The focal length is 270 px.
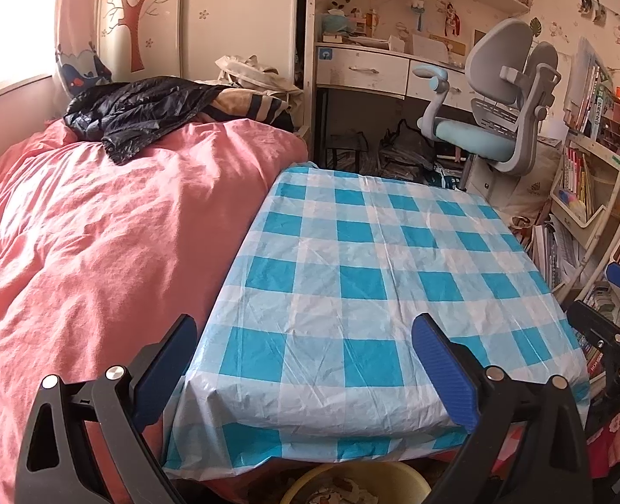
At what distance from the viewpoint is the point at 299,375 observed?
219 mm

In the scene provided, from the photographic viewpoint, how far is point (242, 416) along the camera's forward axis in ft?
0.66

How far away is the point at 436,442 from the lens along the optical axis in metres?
0.21

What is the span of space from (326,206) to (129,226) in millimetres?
321

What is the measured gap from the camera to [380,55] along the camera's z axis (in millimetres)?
910

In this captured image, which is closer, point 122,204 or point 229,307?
point 229,307

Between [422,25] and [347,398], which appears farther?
[422,25]

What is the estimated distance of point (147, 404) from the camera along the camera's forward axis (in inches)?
2.55

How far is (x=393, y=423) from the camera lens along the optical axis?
0.625 feet

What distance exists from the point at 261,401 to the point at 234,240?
0.24 m

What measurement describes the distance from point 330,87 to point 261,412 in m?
1.23

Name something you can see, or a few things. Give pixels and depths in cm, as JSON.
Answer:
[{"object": "chair", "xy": [492, 102], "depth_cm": 59.7}, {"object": "checkered table", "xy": [348, 272], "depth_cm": 33.6}, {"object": "bed", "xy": [87, 229], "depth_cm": 28.0}]

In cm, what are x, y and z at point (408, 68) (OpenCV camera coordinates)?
(44.2, -80.3, 92.4)

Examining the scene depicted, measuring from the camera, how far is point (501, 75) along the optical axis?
0.50 metres

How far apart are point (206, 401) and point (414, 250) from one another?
1.104ft

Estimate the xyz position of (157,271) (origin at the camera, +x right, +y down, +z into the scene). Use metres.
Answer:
(-0.171, 0.024, 0.267)

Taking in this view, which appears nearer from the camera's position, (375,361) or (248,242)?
(375,361)

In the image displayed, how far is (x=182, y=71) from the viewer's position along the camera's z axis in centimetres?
98.9
